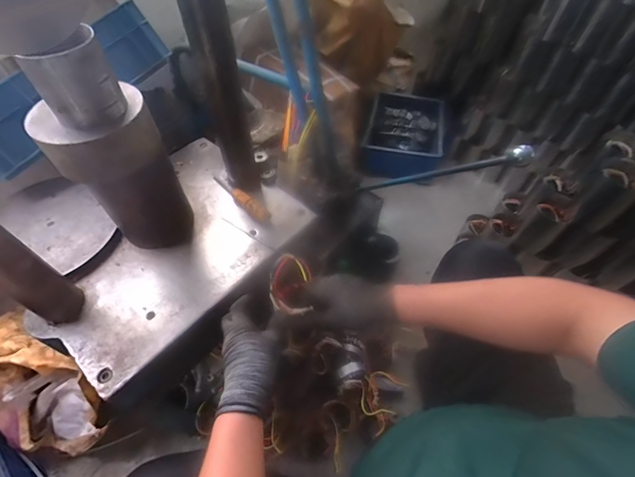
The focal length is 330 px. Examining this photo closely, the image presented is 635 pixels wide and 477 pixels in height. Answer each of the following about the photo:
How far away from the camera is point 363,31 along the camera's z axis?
105.7 centimetres

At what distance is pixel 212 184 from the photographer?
2.369 feet

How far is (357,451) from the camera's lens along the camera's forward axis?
28.05 inches

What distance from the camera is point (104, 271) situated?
0.593 meters

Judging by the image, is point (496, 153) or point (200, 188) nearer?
point (200, 188)

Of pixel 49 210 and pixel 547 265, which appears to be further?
pixel 547 265

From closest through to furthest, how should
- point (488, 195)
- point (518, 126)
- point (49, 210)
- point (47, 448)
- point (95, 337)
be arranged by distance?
point (95, 337) < point (49, 210) < point (47, 448) < point (518, 126) < point (488, 195)

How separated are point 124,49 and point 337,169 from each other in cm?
49.8

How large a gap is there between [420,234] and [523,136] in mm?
473

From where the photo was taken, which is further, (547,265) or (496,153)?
(496,153)

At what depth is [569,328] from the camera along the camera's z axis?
0.394 m

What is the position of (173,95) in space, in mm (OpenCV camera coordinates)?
(-384, -382, 892)

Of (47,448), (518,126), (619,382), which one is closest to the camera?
(619,382)

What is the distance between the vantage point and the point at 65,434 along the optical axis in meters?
0.758

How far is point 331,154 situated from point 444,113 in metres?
0.763

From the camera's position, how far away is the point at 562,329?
39.8cm

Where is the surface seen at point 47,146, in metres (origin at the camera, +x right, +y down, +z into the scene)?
(-0.337, -0.115, 0.417)

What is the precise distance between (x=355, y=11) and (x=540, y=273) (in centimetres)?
89.2

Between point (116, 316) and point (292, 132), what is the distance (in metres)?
0.499

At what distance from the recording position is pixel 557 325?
0.400m

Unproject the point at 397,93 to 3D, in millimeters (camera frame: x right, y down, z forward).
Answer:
(341, -613, 1416)

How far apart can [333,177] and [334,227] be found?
0.401 feet

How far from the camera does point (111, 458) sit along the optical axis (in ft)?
2.593
